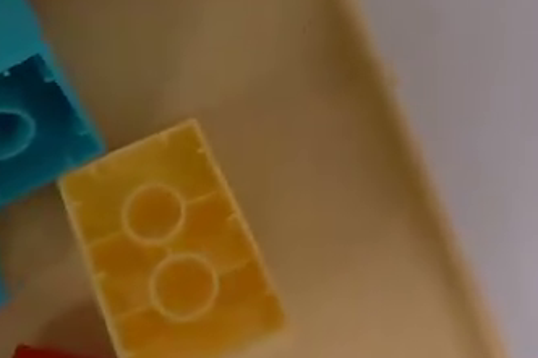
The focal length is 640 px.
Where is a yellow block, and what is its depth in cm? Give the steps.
Pixel: (185, 292)
Edges: (98, 294), (249, 230)
Span in pixels = sqrt((249 - 98)**2 + (294 - 230)**2) = 164 px
Real span ~ 3.2 cm
Distance from the camera = focal length * real span / span in pixels = 640 * 3.2 / 164 = 12.5 cm
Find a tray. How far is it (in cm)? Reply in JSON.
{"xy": [217, 17], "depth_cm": 14.3}
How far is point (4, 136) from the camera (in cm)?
12.4
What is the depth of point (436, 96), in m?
0.15
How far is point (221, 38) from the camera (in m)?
0.14
